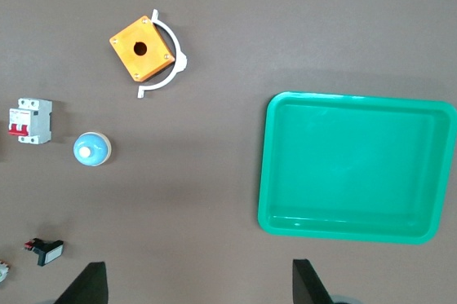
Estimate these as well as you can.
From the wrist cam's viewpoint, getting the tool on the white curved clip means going up.
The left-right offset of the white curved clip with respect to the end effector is 5.3 centimetres left.
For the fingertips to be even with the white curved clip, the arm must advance 40.8 centimetres.
